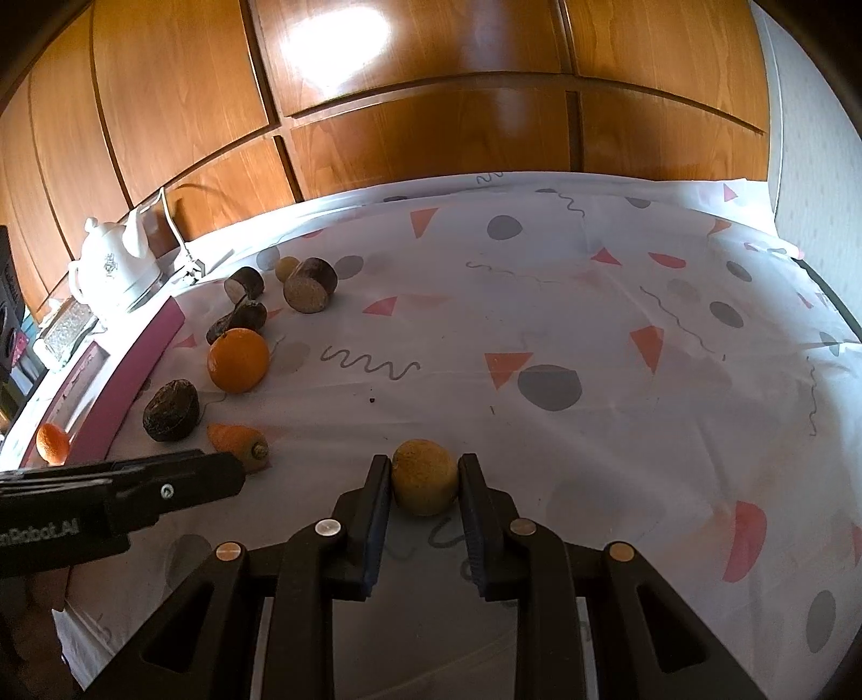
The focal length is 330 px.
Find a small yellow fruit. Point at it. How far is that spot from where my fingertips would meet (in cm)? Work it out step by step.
Where the fingertips would meet: at (426, 465), depth ≈ 12.9 cm
Small yellow fruit: at (423, 478), depth ≈ 10.4 cm
Ahead = object depth − fingertip depth = 10.4 − 12.9 = -2.5 cm
Right of the fingertips ≈ -0.1 cm
Down from the fingertips ≈ -0.3 cm
Total distance = √(ahead² + right² + down²) = √((-2.5)² + (-0.1)² + (-0.3)²) = 2.5 cm
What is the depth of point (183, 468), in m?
0.093
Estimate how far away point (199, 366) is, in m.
0.209
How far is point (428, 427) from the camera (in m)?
0.141
